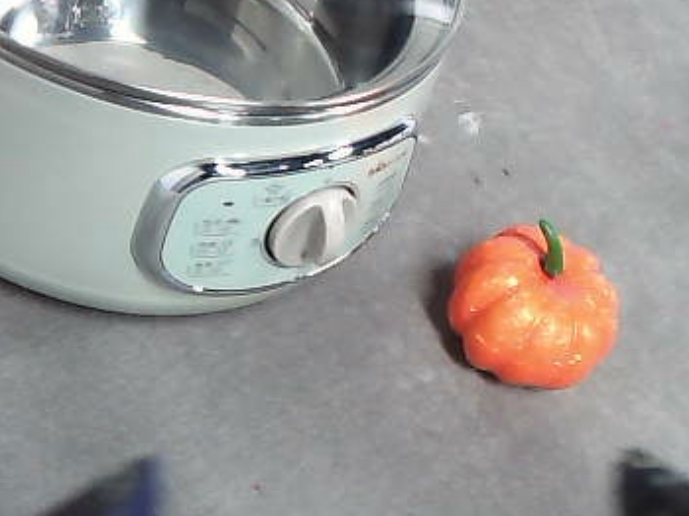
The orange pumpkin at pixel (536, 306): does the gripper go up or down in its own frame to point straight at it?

Go down.

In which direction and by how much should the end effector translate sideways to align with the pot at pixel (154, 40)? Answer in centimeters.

12.8 centimeters left or so.

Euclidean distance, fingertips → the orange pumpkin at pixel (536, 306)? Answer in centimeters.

Something like 30.0 centimeters.

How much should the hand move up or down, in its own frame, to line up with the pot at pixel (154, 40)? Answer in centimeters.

You'd move 3.5 centimeters up.

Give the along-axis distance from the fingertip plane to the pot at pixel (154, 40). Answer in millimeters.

Looks like 392 millimeters.

